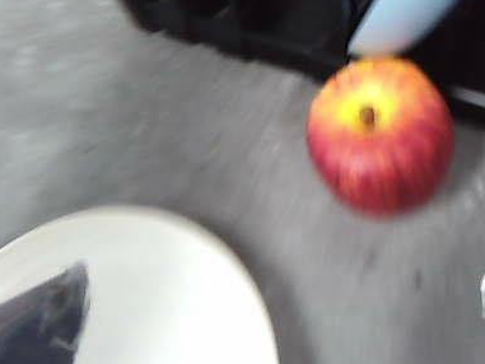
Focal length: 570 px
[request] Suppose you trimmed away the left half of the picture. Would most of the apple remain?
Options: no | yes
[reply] yes
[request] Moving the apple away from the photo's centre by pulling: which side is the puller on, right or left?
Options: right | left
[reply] right
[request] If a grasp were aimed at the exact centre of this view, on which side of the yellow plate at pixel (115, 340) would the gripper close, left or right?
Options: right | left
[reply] right
